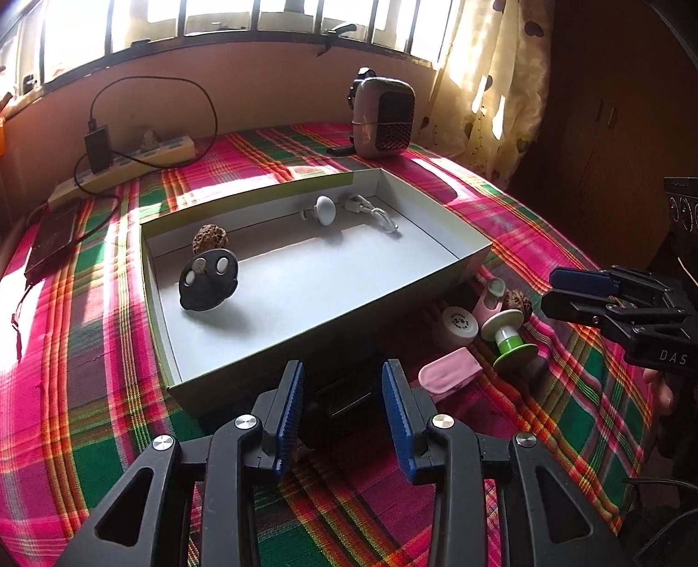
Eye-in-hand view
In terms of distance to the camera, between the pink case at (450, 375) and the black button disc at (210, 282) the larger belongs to the black button disc.
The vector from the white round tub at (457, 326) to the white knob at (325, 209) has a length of 14.5 cm.
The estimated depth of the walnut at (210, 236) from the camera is 17.8 cm.
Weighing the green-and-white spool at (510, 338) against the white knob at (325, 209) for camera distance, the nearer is the green-and-white spool.
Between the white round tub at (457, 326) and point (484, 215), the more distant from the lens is point (484, 215).
